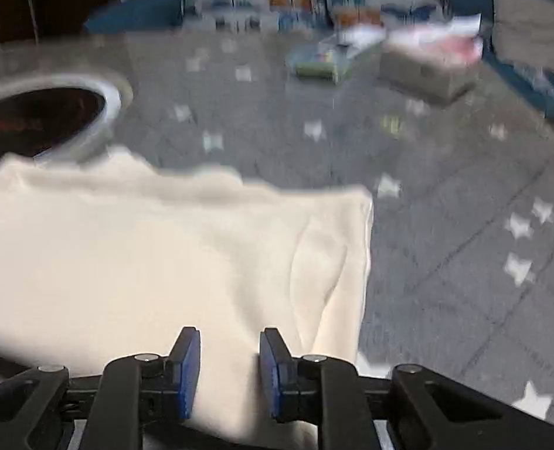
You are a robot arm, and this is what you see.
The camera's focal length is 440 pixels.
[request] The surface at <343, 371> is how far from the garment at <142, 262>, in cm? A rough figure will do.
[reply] 15 centimetres.
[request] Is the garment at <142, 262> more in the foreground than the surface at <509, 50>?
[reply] Yes.
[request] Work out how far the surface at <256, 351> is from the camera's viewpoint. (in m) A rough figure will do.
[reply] 0.16 metres.
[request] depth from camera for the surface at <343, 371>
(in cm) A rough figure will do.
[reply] 9 centimetres.
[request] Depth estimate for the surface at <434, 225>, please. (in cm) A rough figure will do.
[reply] 28 centimetres.
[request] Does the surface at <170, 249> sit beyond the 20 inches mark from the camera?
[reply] No.
